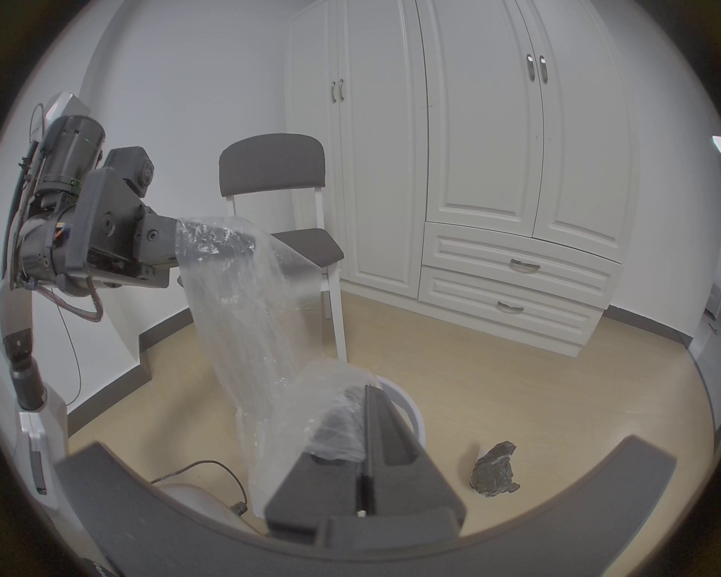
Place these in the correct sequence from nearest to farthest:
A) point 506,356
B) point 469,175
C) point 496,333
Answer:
point 469,175 → point 506,356 → point 496,333

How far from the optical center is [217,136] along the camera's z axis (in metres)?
0.733

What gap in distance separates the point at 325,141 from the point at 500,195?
79.5 cm

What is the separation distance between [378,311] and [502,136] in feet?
2.918

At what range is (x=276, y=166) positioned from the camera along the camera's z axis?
57.8 centimetres

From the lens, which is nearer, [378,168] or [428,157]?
[428,157]

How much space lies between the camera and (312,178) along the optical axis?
0.631 m

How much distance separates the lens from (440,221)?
27.12 inches

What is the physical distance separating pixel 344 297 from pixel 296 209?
600 mm

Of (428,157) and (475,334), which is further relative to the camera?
(475,334)

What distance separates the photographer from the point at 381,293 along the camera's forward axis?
102.4cm

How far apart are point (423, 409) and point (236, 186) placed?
0.947m

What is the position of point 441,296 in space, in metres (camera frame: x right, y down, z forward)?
(0.357, 0.033, 0.826)

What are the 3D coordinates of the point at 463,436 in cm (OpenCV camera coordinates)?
(28.0, 39.9, 41.3)

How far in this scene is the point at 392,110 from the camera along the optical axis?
0.581 m

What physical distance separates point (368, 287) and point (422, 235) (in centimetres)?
41.9

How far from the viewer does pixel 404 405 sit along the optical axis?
12.24 inches

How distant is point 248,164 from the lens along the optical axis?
54.6 centimetres

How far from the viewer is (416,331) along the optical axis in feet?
2.716

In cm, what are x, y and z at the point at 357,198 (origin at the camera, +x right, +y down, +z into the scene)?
(-1.4, -41.5, 84.3)

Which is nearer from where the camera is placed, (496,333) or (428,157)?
(428,157)

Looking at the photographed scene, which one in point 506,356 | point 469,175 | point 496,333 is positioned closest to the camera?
point 469,175

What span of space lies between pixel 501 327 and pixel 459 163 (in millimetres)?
675
